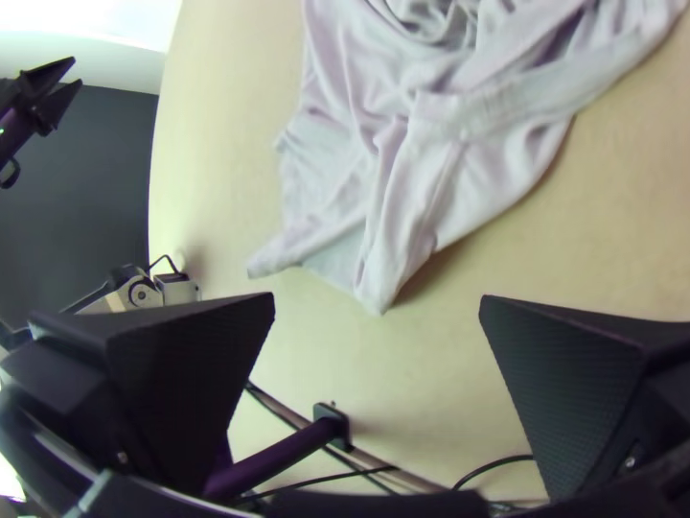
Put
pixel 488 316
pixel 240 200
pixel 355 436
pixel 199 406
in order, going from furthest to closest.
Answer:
pixel 240 200 > pixel 355 436 > pixel 488 316 > pixel 199 406

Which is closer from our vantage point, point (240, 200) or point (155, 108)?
point (240, 200)

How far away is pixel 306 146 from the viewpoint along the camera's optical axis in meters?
0.310

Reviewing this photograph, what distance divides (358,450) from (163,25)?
1.166m

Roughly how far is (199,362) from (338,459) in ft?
1.033

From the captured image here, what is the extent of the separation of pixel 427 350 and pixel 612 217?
16.4 centimetres

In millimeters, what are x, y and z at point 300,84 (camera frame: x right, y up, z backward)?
(-51, 181, -311)

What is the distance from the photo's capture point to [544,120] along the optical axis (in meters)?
0.169

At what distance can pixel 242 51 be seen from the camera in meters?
0.387

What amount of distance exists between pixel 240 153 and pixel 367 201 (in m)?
0.216

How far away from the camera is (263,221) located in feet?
1.199

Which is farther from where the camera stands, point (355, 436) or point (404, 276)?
point (355, 436)

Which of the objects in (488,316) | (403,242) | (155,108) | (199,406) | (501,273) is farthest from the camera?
(155,108)

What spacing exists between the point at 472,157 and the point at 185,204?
480mm

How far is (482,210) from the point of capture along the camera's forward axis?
20.5cm

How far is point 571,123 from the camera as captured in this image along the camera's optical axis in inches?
6.20

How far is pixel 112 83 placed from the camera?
1.157 metres

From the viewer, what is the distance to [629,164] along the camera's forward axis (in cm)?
13.7

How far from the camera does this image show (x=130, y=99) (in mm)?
1283

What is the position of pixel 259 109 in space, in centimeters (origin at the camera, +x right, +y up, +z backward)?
(-10.8, 17.7, -36.1)

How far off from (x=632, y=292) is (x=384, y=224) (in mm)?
183

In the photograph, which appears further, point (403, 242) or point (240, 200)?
point (240, 200)

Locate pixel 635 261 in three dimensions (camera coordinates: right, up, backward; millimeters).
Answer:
(173, -8, -141)
